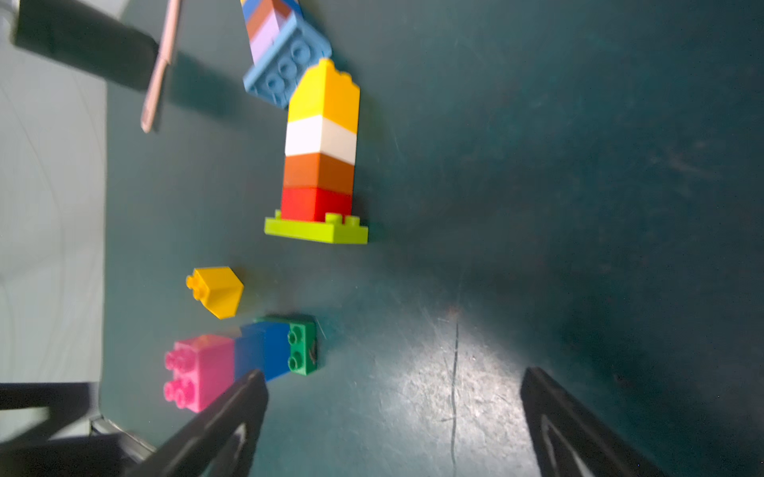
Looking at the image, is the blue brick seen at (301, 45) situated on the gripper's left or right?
Left
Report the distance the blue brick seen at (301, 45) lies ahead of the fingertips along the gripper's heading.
16.4 cm
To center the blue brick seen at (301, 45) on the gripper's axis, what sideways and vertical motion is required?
Left 6.3 cm / up 11.6 cm
